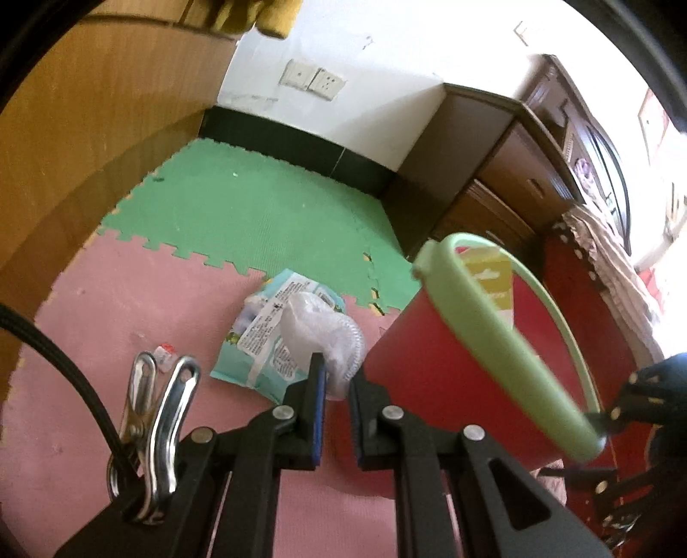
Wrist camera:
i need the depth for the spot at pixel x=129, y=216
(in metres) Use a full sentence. The scene depth at the spot at pixel x=129, y=216 is 0.354 m.
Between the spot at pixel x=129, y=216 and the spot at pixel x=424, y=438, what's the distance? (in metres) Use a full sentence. Measured in 3D, the distance from the spot at pixel x=129, y=216 to the spot at pixel x=424, y=438 is 0.518 m.
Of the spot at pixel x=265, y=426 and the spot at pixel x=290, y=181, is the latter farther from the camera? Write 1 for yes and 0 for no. 1
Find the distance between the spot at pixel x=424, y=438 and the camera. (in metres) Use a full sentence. From where the picture was taken, the spot at pixel x=424, y=438 is about 0.069 m away.
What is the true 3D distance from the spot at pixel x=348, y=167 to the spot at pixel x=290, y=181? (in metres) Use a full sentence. The vector from the spot at pixel x=348, y=167 to the spot at pixel x=290, y=181 has a length of 0.242 m.
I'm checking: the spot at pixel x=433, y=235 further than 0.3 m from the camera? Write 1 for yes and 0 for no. 1
